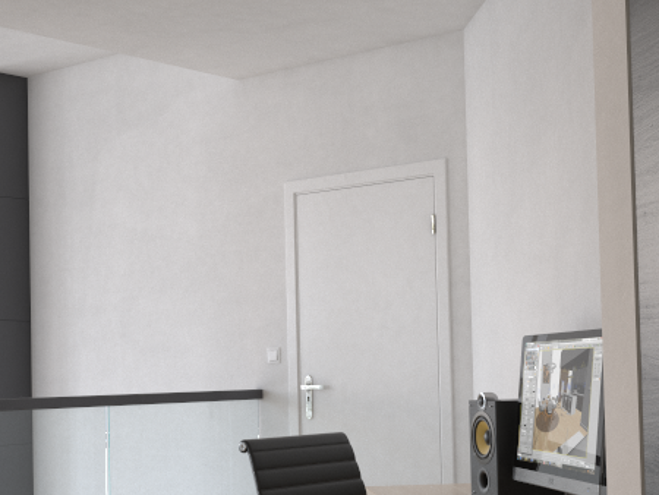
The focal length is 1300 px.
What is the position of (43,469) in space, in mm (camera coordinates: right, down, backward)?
(-1221, 946, -5482)

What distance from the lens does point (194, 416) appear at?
20.3 ft

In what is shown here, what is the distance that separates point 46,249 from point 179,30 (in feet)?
7.88

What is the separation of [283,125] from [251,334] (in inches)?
42.2

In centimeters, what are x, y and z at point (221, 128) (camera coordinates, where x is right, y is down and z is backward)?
(-56, -62, -684)

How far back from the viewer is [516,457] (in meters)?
4.12

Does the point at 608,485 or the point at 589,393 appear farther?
the point at 589,393

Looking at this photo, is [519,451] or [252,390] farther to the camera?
[252,390]

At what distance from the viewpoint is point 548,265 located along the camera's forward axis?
4476mm

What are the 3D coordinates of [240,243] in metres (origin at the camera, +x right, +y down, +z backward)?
(-0.46, -0.02, -6.70)

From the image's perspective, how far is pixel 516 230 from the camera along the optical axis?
4933 millimetres

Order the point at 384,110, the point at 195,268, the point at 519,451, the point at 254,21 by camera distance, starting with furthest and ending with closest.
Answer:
the point at 195,268, the point at 384,110, the point at 254,21, the point at 519,451

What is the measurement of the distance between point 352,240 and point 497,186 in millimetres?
1152

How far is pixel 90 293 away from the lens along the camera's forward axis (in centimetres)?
744

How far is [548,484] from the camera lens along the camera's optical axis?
3811 mm

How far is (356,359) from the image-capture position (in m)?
6.17

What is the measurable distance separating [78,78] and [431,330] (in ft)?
9.53

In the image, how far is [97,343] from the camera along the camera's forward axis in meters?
7.38

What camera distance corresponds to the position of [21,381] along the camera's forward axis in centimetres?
768

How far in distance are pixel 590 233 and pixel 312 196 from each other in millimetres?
2585

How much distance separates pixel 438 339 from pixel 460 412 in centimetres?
35

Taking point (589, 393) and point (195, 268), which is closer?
point (589, 393)

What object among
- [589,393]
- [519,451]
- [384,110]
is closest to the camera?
[589,393]
